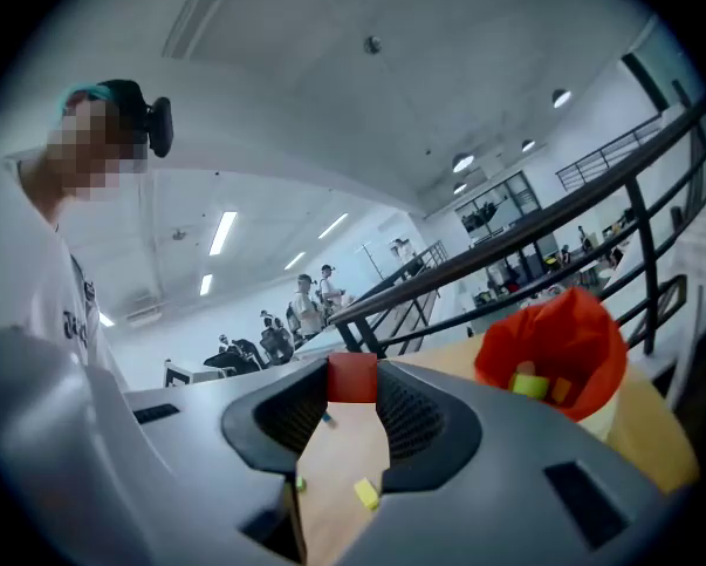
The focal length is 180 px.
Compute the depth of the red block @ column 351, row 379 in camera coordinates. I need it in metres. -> roughly 0.100 m
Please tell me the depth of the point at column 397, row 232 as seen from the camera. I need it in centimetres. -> roughly 510.1 cm
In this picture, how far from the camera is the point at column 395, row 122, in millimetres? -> roughly 2459 mm
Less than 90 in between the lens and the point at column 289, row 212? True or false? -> false
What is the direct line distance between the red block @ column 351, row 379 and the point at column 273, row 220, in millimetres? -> roughly 4968 mm
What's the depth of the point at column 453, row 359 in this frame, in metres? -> roughly 0.501 m
